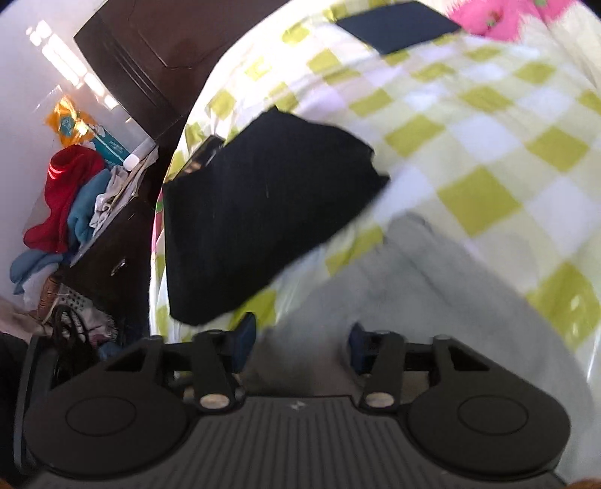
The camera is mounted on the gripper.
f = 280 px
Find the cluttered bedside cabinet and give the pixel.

<119, 251>

